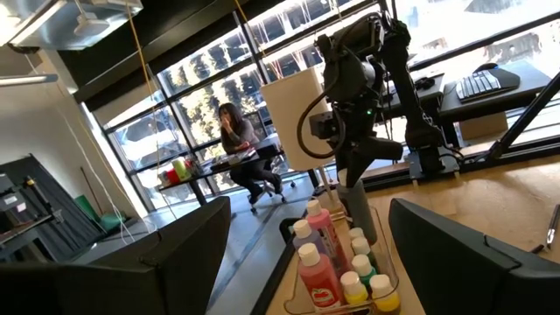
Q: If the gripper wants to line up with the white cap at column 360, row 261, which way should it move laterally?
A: right
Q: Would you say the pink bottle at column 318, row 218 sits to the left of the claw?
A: Nope.
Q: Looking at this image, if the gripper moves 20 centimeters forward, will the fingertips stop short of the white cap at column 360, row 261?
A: Yep.
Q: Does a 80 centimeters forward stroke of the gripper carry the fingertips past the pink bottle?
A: Yep.
